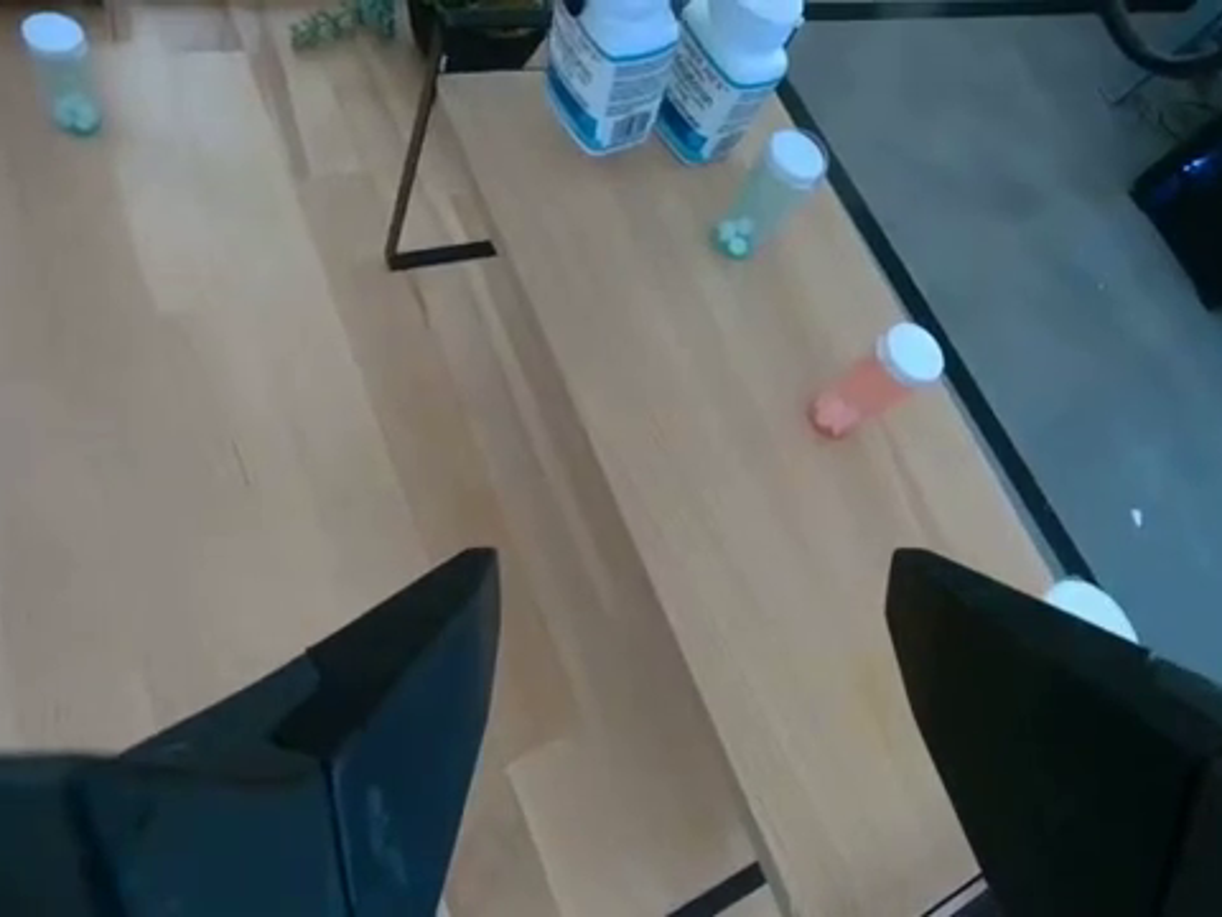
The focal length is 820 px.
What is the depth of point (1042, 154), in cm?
252.9
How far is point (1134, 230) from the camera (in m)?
2.535
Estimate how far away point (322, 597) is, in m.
0.412
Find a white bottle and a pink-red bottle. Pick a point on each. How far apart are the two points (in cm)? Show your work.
White bottle: pixel (614, 39), depth ≈ 32.1 cm
Pink-red bottle: pixel (902, 365), depth ≈ 32.3 cm
Offset in the image plane ≈ 17.1 cm
Depth offset = 32.3 − 32.1 = 0.2 cm
Distance = √(offset in the image plane² + depth offset²) = √(17.1² + 0.2²) = 17.1 cm
